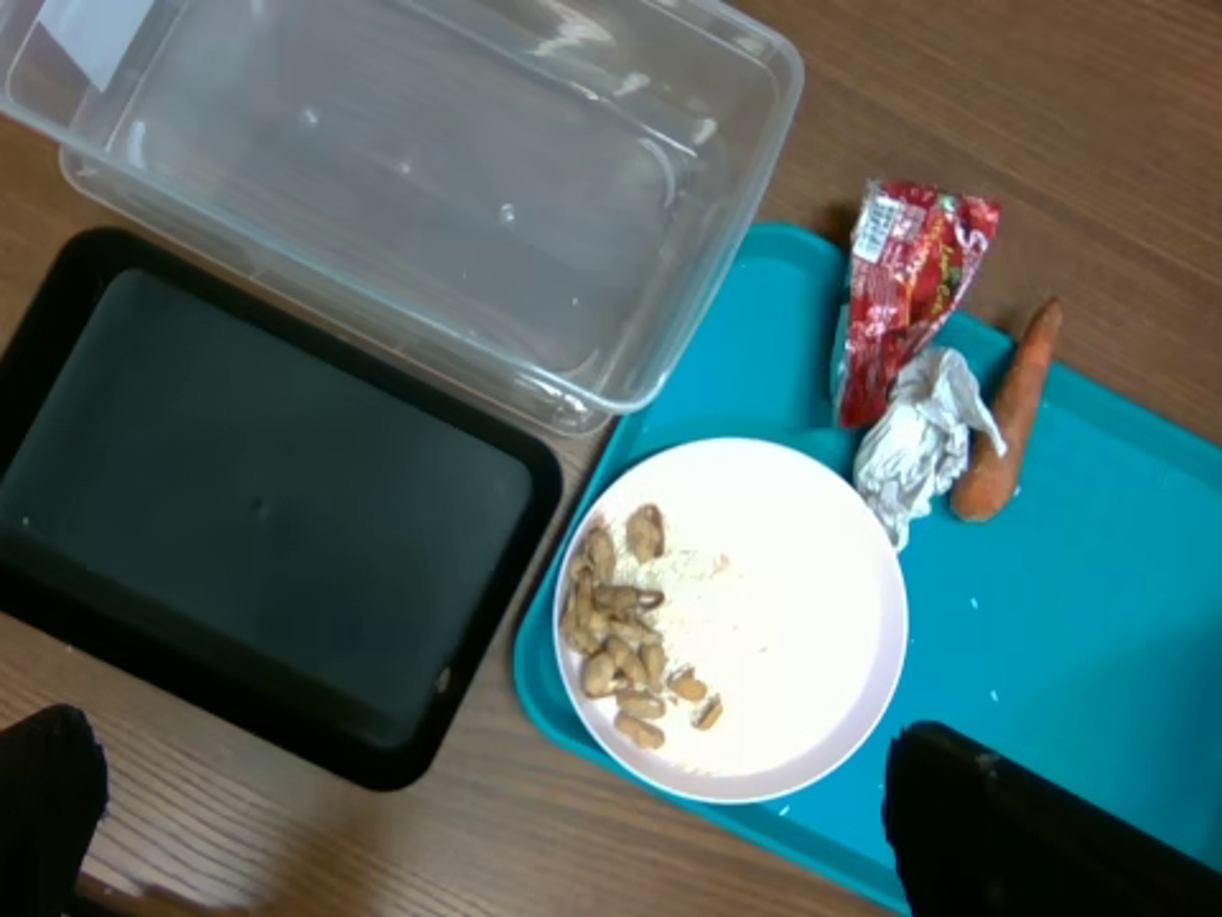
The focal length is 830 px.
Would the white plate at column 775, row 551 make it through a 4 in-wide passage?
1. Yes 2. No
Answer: 2. No
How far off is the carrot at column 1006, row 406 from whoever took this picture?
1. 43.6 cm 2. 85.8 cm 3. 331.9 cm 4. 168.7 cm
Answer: 1. 43.6 cm
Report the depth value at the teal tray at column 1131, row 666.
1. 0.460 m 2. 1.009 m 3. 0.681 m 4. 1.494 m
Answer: 1. 0.460 m
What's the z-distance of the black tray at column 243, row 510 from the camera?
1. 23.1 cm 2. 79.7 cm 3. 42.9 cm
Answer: 3. 42.9 cm
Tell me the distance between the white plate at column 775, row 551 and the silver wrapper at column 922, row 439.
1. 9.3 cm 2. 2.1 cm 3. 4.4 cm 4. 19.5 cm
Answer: 1. 9.3 cm
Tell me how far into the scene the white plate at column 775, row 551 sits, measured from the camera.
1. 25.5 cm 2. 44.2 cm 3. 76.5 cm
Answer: 2. 44.2 cm
